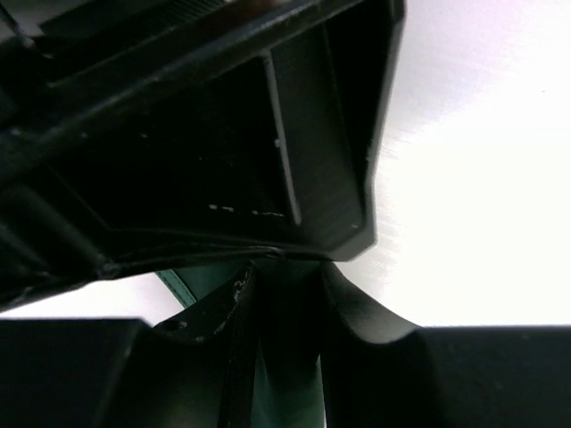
Query: Measure how much further back the point at column 418, row 185 is relative to the point at column 130, row 124. (in cm) Roughly is fine. Use a full sentence.
Result: The range offset of the point at column 418, row 185 beyond the point at column 130, row 124 is 8 centimeters.
Query: Which one is farther, camera-wise: the point at column 495, row 295 or the point at column 218, row 238? Use a full sentence.
Result: Measured from the camera, the farther of the point at column 495, row 295 and the point at column 218, row 238 is the point at column 495, row 295.
Query: Farther one, the point at column 307, row 72 or the point at column 494, row 188? Use a full sentence.
Result: Given the point at column 307, row 72 and the point at column 494, row 188, the farther one from the lens is the point at column 494, row 188.
